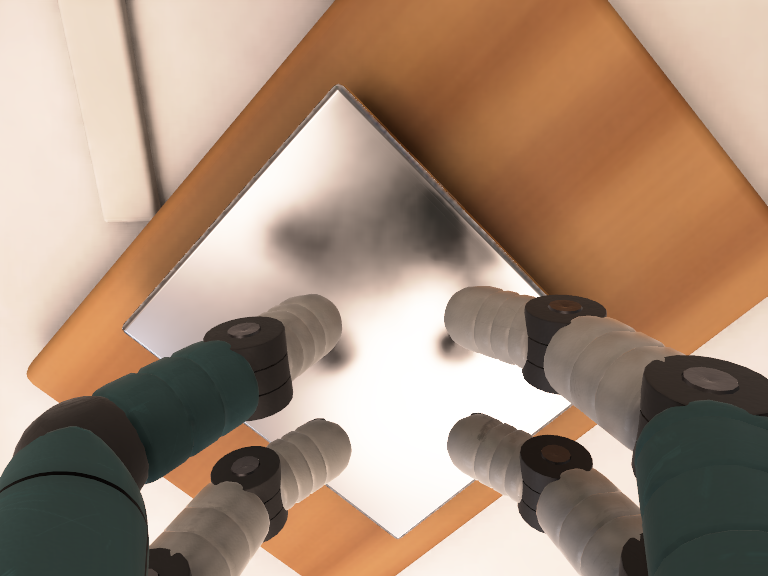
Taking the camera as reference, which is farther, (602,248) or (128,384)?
(602,248)

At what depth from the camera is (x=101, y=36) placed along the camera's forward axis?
0.534 feet

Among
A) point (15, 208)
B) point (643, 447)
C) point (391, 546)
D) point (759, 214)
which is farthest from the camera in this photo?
point (391, 546)

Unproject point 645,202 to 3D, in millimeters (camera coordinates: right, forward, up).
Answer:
(84, 164, 27)

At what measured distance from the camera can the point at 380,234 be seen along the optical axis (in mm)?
147

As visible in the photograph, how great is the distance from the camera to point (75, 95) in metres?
0.175

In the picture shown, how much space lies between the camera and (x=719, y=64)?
16.9cm

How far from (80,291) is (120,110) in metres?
0.073

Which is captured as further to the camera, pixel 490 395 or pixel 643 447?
pixel 490 395

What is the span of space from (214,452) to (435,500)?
0.283 feet

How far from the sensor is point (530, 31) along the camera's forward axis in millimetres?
148

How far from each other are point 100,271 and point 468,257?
14.0 centimetres

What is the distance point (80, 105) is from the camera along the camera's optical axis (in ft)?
0.558

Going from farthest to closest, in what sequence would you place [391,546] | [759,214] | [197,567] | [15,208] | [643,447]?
[391,546] → [15,208] → [759,214] → [197,567] → [643,447]

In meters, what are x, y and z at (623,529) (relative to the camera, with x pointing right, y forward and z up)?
(0.045, 0.097, -0.046)

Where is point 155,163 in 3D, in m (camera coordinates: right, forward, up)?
(-0.081, 0.182, 0.044)

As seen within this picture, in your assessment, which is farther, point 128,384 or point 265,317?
point 265,317

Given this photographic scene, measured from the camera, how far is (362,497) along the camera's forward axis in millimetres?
180

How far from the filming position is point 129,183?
17.8 centimetres

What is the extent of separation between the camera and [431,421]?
16.9 centimetres

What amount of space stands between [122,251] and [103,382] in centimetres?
4.9

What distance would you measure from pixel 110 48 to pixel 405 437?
158 mm

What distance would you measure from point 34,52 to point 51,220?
2.24 inches
